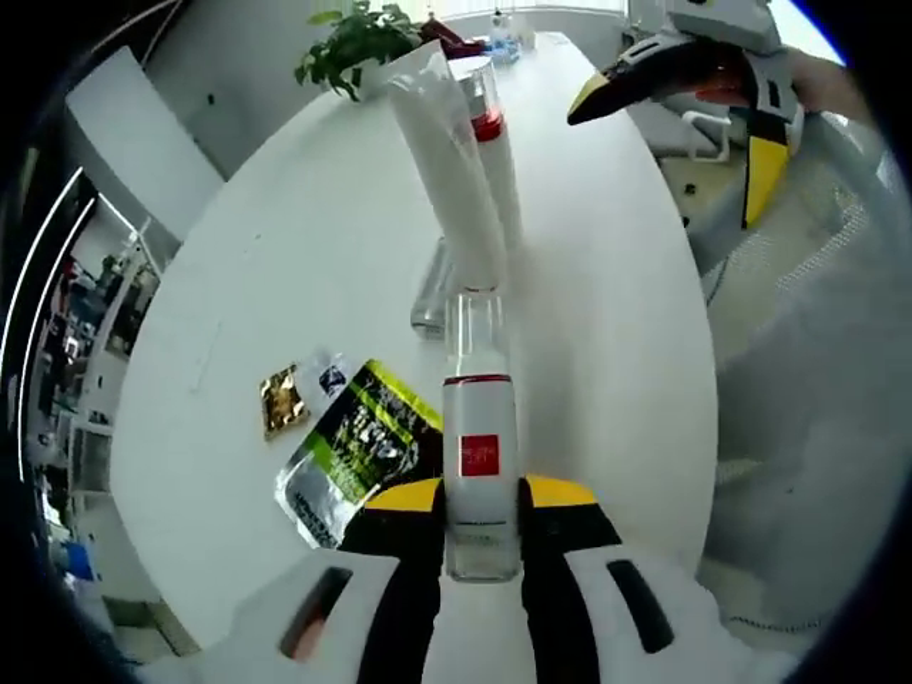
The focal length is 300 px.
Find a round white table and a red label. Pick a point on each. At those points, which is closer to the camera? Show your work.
Round white table: pixel (299, 271), depth ≈ 32.5 cm
Red label: pixel (479, 453), depth ≈ 10.1 cm
Compare the depths: 10.1 < 32.5
Answer: red label
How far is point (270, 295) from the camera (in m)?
0.323
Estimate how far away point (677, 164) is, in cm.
121.6
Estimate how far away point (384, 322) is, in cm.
25.8
